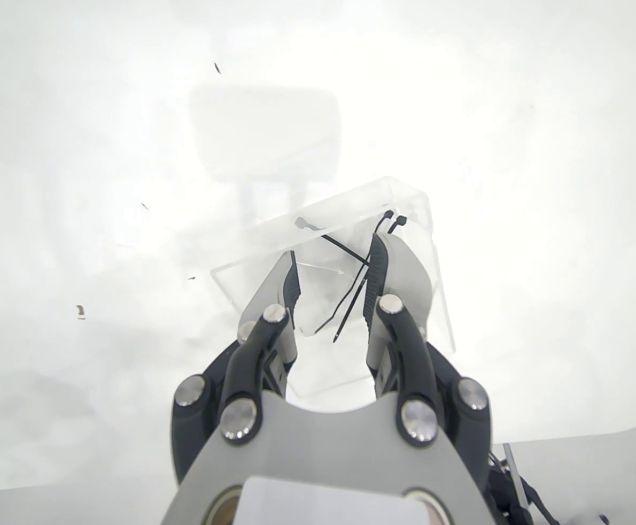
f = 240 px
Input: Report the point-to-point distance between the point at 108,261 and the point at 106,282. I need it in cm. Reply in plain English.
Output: As the crow flies, the point at 108,261 to the point at 106,282 is 1.6 cm.
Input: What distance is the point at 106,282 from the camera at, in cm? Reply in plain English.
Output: The point at 106,282 sits 15.6 cm from the camera.
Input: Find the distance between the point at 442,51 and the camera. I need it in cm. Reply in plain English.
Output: The estimated depth of the point at 442,51 from the camera is 9.7 cm.
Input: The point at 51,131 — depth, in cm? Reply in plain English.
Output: The point at 51,131 appears at a camera distance of 11.4 cm.
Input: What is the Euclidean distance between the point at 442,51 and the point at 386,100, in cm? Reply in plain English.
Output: From the point at 442,51 to the point at 386,100 it is 2.9 cm.
